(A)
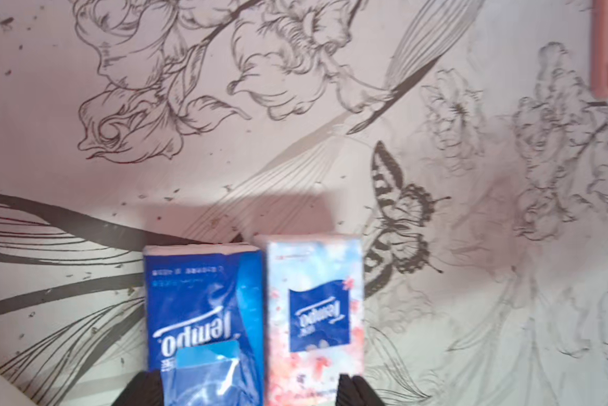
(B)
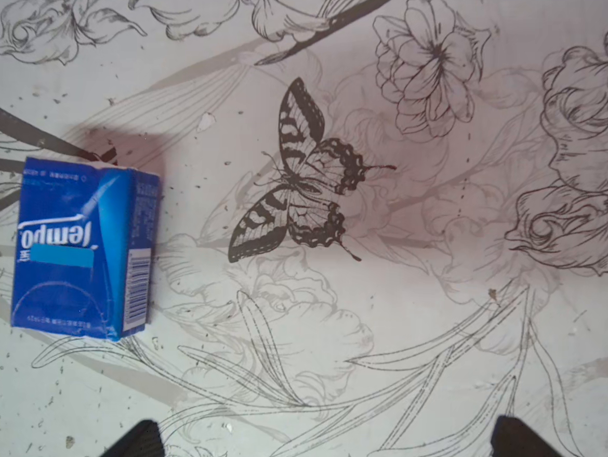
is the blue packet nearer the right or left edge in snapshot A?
left
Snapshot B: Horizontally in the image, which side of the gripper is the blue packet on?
left
